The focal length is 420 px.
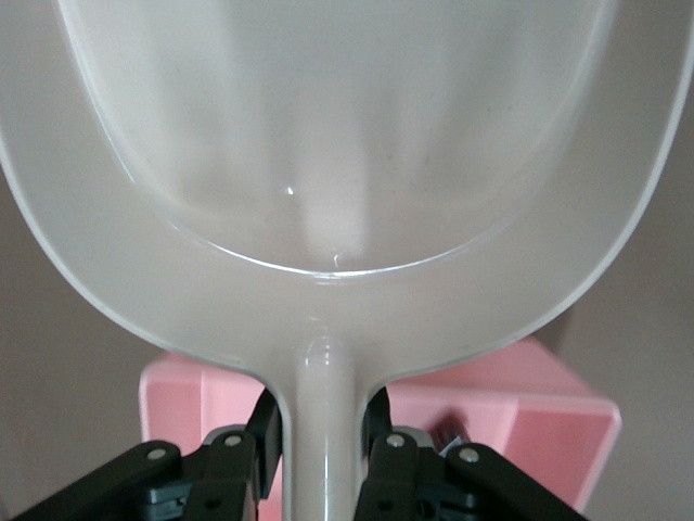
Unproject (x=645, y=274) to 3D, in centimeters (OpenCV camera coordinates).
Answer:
(25.6, 0.8, 36.1)

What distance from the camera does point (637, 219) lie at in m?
0.14

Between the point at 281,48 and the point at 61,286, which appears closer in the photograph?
the point at 281,48

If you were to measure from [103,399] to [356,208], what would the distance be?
33.7cm

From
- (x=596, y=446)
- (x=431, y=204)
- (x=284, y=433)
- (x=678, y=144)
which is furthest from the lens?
(x=678, y=144)

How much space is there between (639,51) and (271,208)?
14.7cm

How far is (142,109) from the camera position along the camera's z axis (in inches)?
6.55

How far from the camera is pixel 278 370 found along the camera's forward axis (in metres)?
0.14

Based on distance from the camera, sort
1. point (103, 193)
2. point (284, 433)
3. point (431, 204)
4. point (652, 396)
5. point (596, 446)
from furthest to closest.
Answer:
point (652, 396) > point (596, 446) > point (431, 204) > point (103, 193) > point (284, 433)

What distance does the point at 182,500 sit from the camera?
10.6cm

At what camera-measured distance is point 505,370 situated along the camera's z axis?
0.31m

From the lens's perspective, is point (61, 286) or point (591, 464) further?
point (61, 286)

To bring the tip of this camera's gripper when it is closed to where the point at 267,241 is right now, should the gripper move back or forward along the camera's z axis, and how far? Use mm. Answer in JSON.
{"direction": "forward", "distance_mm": 22}

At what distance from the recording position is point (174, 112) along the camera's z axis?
0.553 ft

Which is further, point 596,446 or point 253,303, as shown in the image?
point 596,446

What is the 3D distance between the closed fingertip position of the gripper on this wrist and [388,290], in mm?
61

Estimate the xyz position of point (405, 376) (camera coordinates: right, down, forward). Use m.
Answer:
(0.019, 0.039, 0.147)

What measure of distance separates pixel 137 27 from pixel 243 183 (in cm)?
6.8

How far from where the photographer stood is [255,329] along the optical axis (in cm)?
16.0

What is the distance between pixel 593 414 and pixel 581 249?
21.6 cm

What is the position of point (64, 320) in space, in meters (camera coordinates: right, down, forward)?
(-0.242, 0.047, 0.352)

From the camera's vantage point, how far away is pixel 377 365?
150 mm

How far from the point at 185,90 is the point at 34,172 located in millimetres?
62

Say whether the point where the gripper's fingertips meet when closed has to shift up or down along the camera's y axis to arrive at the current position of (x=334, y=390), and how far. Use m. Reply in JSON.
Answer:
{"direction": "up", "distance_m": 0.022}

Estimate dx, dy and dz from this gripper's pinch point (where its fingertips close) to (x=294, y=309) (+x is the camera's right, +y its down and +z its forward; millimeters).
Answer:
(-13, -44, 8)

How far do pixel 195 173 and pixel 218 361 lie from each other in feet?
0.27

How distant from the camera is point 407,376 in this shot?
0.15 metres
